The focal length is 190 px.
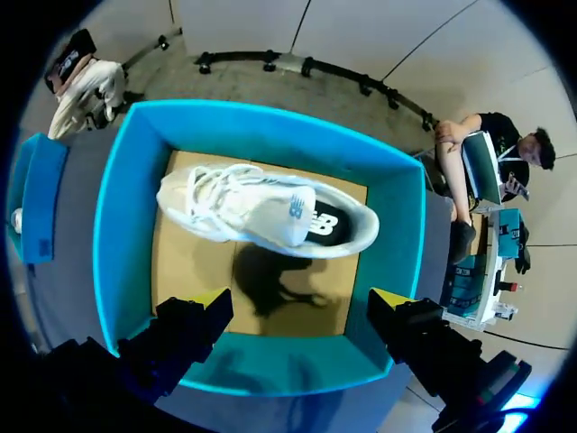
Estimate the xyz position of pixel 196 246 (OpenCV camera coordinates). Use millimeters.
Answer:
(-158, 38, 258)

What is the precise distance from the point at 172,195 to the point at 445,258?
2.031 feet

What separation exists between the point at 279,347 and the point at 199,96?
4.727 feet

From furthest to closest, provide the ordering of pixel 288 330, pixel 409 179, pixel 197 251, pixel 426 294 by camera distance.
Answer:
pixel 426 294 → pixel 288 330 → pixel 197 251 → pixel 409 179

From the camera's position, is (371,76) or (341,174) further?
(371,76)

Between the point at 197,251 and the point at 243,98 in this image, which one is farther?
the point at 243,98

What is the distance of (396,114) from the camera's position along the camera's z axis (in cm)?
141.2

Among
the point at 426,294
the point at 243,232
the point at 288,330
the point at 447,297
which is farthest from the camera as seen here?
the point at 447,297

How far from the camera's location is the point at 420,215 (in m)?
0.203

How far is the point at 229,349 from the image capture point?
21.4cm

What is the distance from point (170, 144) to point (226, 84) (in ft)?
3.962

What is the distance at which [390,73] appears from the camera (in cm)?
111.6

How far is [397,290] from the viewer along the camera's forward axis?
21.8 centimetres

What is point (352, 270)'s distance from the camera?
12.62 inches

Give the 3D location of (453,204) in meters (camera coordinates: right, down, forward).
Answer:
(0.455, -0.053, 0.431)

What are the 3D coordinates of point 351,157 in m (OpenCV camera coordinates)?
(0.066, -0.085, 0.232)

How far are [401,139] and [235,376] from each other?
1814 mm

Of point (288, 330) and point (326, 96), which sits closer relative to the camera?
point (288, 330)

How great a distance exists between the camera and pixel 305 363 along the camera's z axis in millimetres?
211

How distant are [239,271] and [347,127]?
1309mm

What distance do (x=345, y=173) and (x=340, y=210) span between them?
6.9 centimetres

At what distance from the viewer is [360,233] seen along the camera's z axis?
0.208 metres

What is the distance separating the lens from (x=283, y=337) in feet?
0.919
